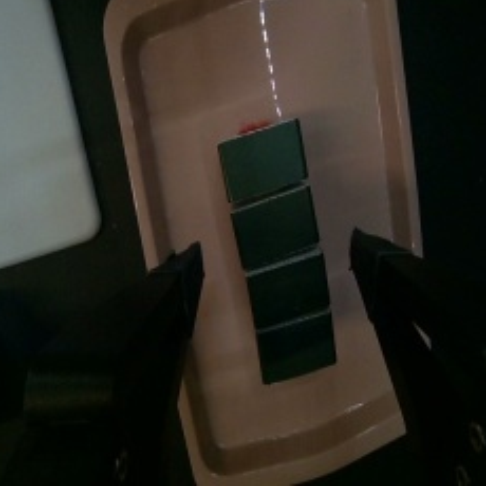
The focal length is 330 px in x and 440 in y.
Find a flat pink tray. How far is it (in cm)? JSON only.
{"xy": [159, 72], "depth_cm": 17.4}
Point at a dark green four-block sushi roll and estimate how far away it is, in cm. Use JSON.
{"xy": [275, 252], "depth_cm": 14.9}
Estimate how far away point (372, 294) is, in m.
0.126
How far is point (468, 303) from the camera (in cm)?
8.4
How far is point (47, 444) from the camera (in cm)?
6.8
